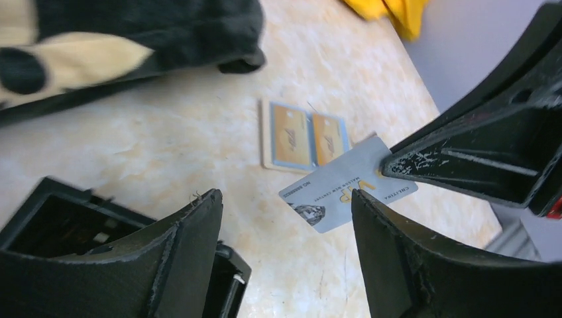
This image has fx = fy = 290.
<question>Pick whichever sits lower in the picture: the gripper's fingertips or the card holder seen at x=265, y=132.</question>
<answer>the gripper's fingertips</answer>
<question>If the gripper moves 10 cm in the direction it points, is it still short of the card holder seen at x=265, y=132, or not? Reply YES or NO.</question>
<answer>YES</answer>
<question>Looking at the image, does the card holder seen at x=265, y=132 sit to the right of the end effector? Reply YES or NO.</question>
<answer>NO</answer>
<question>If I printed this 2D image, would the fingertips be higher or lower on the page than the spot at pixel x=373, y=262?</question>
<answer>higher</answer>
